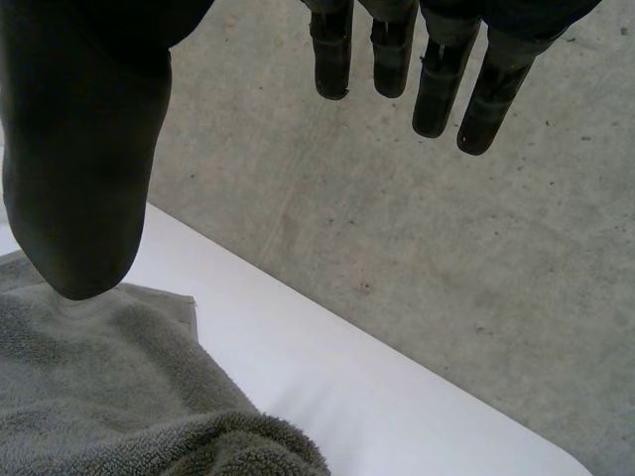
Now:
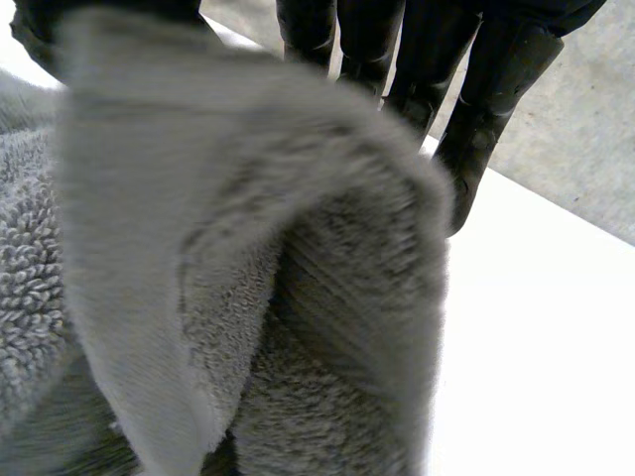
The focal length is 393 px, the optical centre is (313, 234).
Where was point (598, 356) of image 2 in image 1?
out of view
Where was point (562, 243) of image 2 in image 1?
[440, 406]
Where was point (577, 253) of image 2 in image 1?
[451, 414]
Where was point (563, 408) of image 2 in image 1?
out of view
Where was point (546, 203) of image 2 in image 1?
[426, 371]
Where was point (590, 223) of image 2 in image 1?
[457, 387]
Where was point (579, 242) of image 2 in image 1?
[452, 404]
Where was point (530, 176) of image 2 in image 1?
[412, 349]
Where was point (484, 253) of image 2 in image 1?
[387, 420]
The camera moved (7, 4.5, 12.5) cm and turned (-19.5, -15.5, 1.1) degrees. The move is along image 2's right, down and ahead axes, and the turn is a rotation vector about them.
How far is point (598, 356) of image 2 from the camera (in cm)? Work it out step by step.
Match in image 1: out of view, so can't triangulate
Estimated depth ≈ 34.1 cm
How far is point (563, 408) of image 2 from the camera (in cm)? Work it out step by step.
Match in image 1: out of view, so can't triangulate
Estimated depth ≈ 30.1 cm
